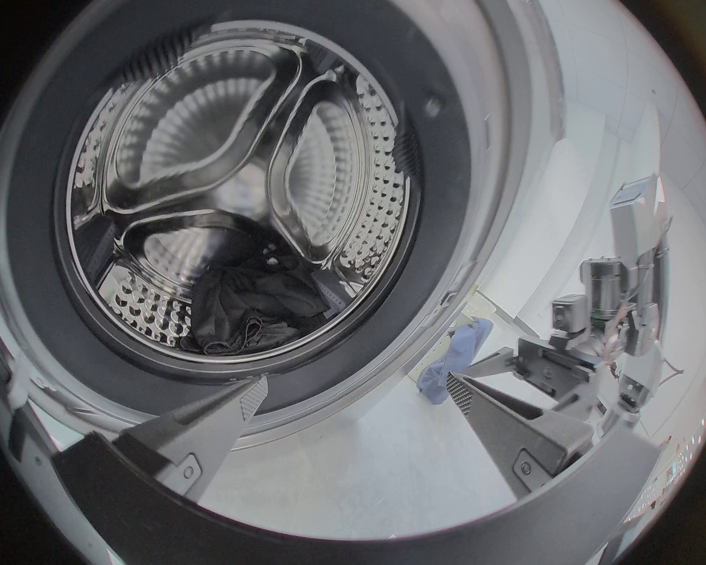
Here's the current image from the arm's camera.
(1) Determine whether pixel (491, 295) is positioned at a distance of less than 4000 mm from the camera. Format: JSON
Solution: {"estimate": true}
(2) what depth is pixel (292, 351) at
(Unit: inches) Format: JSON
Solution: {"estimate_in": 9.2}
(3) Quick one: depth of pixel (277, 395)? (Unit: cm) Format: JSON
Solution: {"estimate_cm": 18.8}
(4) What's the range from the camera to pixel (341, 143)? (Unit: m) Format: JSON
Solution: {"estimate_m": 0.321}
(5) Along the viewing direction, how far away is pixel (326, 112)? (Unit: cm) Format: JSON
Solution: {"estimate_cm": 27.2}
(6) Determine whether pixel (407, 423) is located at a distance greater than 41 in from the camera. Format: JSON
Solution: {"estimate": false}
